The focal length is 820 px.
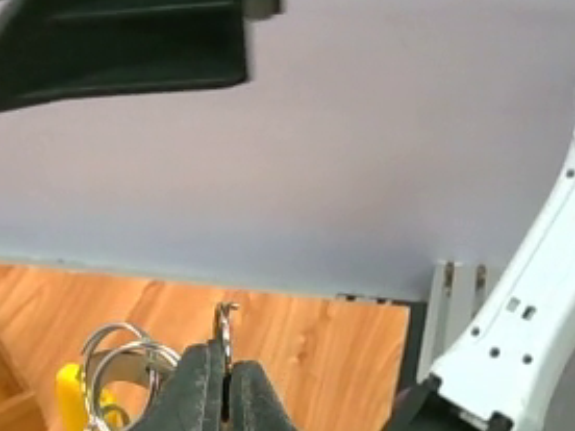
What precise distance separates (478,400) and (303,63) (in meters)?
0.364

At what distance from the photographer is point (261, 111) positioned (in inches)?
29.81

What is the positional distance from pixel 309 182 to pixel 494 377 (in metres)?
0.364

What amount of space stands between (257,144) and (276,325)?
0.172 meters

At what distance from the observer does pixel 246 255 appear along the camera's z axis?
86.0 centimetres

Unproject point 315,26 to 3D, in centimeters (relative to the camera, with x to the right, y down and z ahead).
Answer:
(2.2, -15.8, 69.9)

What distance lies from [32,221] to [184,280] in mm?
185

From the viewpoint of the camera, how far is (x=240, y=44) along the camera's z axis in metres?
0.228

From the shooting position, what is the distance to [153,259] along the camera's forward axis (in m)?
0.890

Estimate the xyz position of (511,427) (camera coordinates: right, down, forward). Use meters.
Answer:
(0.123, 0.117, 0.449)

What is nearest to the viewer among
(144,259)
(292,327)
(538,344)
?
(538,344)

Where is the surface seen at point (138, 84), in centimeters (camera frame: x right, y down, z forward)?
(-4.2, -3.6, 22.7)

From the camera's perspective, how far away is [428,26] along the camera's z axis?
0.680m

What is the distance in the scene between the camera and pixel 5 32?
8.22 inches

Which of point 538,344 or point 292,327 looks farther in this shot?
point 292,327

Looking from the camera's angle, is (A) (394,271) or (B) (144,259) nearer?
(A) (394,271)

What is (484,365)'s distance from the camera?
0.468 m

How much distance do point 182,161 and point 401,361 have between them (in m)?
0.289

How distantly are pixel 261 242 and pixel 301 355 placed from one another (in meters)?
0.161

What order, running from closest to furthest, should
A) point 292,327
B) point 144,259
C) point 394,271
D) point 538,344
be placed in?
point 538,344, point 292,327, point 394,271, point 144,259

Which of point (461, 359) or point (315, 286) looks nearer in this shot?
point (461, 359)

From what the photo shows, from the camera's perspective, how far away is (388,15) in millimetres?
682

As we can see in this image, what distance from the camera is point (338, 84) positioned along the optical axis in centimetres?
72.5
